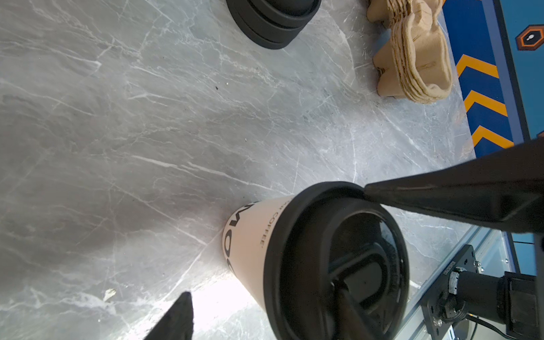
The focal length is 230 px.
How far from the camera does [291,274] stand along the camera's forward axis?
0.331ft

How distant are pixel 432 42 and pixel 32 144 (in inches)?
18.26

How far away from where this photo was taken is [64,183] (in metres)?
0.146

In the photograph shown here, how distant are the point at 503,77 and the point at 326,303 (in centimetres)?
70.2

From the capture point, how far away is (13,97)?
0.137 metres

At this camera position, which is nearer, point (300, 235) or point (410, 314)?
point (300, 235)

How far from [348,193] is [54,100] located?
0.640 feet

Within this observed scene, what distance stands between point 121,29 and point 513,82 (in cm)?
73.3

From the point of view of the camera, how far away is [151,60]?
183 mm

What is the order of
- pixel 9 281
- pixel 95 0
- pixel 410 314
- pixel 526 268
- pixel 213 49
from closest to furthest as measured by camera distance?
1. pixel 9 281
2. pixel 95 0
3. pixel 213 49
4. pixel 410 314
5. pixel 526 268

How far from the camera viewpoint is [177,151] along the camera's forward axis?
0.187 m

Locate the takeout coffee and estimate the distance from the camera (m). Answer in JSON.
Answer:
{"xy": [257, 246], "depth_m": 0.125}

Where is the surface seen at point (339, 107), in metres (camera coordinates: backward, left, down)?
(-0.302, -0.088, -0.076)

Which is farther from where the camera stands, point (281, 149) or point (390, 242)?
point (281, 149)

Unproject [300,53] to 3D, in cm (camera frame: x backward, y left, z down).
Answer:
(-27.3, -3.3, -12.8)

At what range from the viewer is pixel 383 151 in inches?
13.61

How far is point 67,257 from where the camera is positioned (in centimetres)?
14.3

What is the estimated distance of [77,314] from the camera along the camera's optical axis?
0.143 metres
